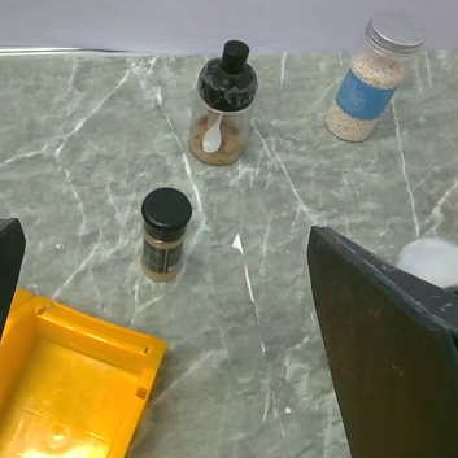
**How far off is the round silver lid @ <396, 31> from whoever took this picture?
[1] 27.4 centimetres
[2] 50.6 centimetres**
[2]

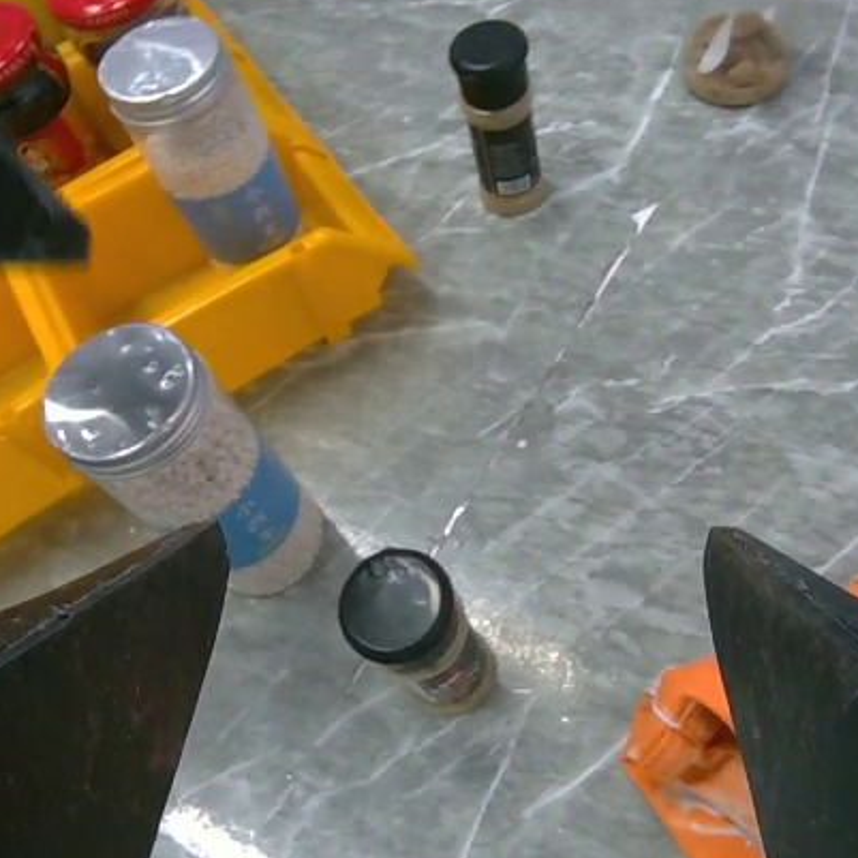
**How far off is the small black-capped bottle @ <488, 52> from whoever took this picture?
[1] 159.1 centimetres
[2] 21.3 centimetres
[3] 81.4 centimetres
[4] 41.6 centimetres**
[4]

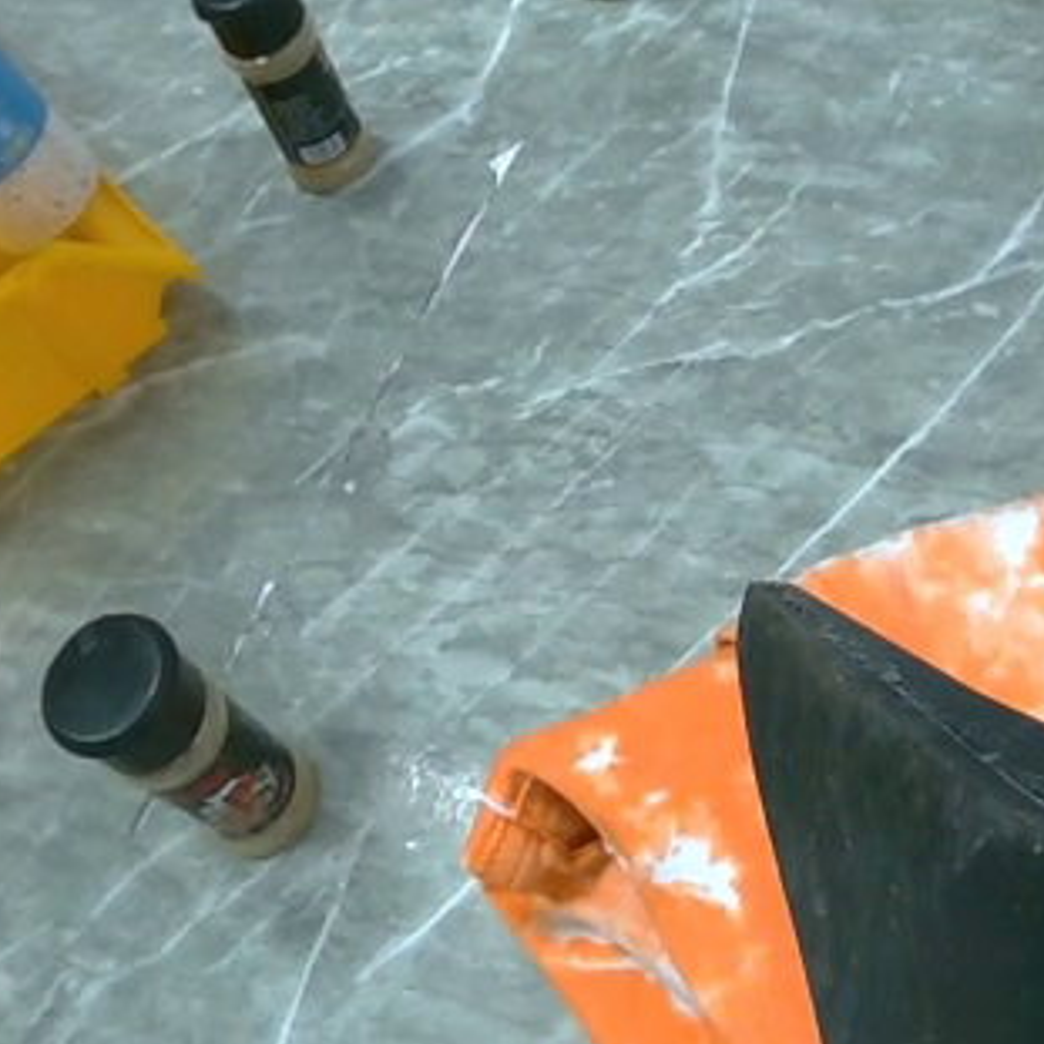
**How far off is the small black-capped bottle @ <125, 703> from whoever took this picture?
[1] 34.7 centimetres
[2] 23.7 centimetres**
[1]

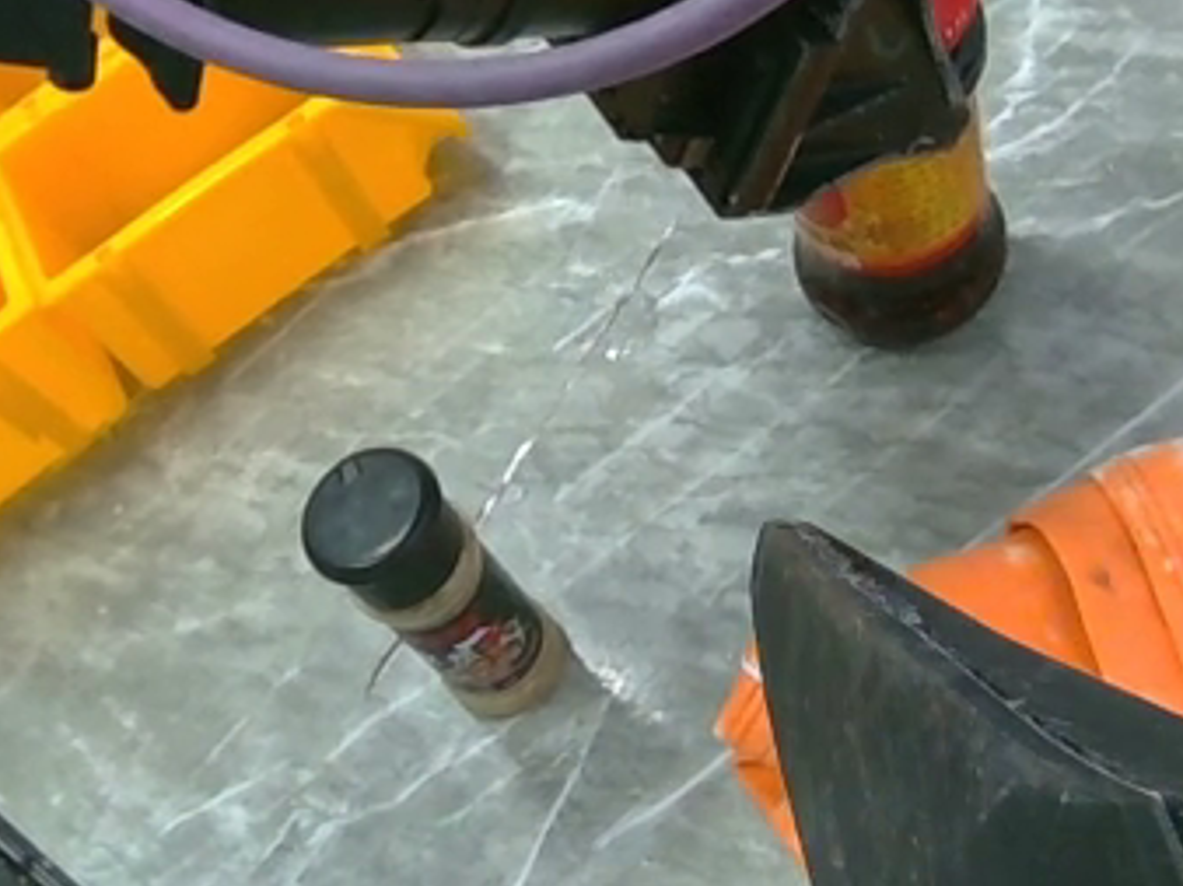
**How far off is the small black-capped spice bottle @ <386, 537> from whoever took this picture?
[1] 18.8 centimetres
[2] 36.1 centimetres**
[2]

